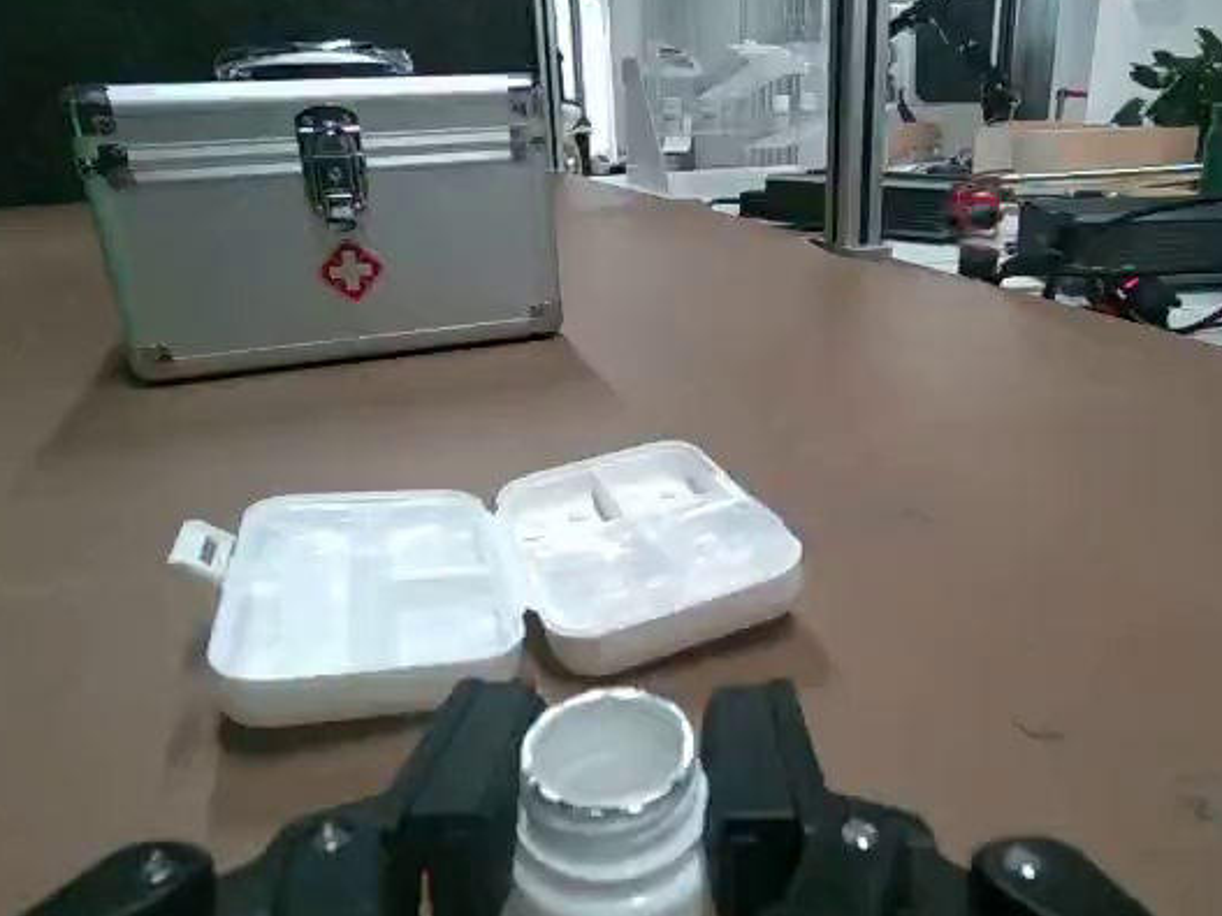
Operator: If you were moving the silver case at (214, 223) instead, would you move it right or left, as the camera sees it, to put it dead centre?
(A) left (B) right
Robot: (B)
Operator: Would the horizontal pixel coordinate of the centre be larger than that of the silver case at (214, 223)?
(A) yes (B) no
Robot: (A)
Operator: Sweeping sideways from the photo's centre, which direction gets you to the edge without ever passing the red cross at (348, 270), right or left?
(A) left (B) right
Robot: (B)
